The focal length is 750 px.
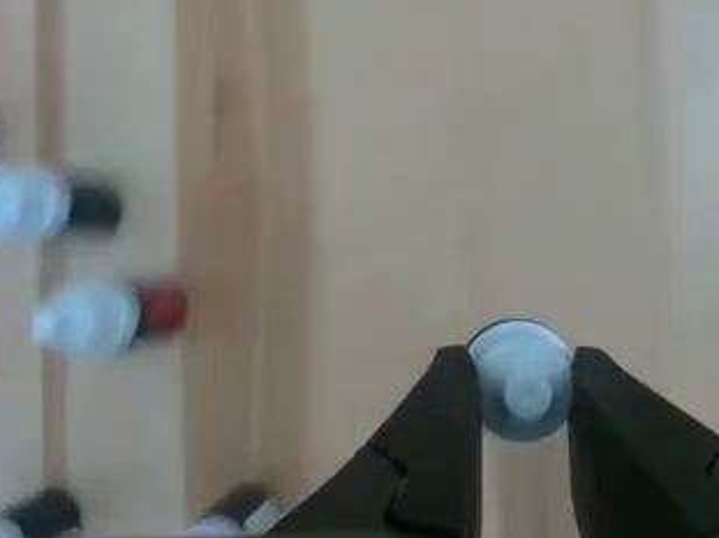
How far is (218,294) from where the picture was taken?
0.22 meters

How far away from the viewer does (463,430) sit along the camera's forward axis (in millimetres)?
78

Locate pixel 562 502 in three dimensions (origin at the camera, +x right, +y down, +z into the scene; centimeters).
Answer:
(5.5, 6.2, 19.7)

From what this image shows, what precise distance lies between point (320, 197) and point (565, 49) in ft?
0.26

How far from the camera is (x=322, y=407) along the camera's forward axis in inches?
8.38

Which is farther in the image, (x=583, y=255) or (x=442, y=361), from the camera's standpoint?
(x=583, y=255)

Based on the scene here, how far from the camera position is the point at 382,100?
206 mm

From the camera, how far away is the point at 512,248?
19.8 cm

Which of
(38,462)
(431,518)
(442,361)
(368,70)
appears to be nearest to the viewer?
(431,518)

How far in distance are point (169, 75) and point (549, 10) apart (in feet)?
0.36

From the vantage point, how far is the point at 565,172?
0.19m

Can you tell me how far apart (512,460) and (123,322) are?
0.11 metres

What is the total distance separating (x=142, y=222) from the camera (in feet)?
0.74

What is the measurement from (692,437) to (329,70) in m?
0.16

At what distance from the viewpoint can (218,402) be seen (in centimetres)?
22.1

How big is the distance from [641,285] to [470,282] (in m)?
0.04

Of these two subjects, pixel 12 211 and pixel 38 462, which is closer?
pixel 12 211

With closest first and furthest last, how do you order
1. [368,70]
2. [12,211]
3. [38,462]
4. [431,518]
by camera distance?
1. [431,518]
2. [12,211]
3. [368,70]
4. [38,462]

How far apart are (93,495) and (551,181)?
16.0 cm

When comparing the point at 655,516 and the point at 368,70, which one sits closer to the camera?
the point at 655,516

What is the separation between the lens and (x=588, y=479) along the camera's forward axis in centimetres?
8.6

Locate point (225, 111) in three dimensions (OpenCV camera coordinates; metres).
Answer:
(-0.037, -0.045, 0.218)

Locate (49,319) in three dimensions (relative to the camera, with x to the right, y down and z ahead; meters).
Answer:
(-0.069, 0.011, 0.179)
